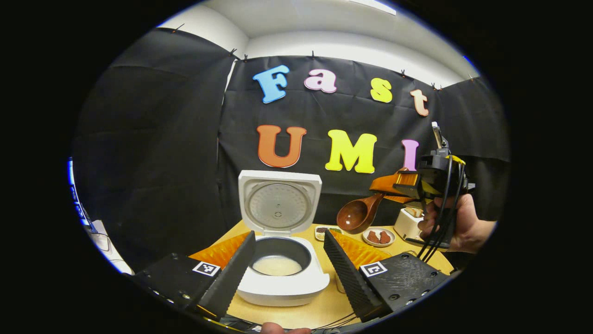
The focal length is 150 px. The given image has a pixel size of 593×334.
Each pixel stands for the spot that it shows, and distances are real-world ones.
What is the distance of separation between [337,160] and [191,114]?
0.934 meters

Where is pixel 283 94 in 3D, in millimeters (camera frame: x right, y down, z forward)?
(-80, -557, 858)

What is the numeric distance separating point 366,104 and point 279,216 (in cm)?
91.8

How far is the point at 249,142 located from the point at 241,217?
0.593 metres

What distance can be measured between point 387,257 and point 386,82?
1215mm

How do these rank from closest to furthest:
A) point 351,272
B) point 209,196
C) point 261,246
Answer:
point 351,272 → point 261,246 → point 209,196

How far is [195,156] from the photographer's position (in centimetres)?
70.9

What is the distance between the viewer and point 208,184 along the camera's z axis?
818mm

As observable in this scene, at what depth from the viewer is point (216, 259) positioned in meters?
0.078

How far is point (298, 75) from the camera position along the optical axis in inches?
32.42

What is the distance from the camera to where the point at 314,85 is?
82.5cm

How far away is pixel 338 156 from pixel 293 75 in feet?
2.304

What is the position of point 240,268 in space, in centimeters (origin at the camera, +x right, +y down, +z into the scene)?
(-4.4, 9.1, 8.7)

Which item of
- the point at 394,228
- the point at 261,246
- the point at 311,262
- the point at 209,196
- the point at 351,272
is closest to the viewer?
the point at 351,272

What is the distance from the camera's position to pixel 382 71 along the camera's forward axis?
75.4cm

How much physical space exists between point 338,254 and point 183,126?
879mm

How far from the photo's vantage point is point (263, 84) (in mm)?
843

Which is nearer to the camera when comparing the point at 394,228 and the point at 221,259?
the point at 221,259

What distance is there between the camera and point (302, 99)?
857 millimetres

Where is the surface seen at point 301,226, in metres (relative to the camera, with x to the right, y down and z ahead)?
(0.019, 0.206, 0.439)

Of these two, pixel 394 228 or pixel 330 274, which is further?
pixel 394 228

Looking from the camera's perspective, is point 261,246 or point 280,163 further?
point 280,163

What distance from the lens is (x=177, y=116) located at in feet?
1.766
